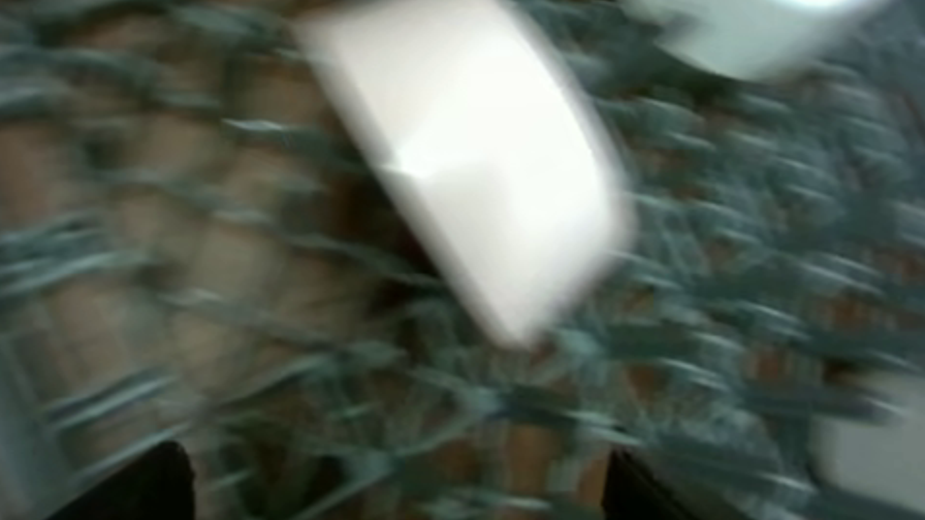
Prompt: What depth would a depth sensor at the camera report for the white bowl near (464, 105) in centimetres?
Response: about 17.9 centimetres

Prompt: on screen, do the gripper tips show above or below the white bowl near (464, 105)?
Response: below

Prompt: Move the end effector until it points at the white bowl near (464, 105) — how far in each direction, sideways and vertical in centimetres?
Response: right 1.8 centimetres, up 3.3 centimetres

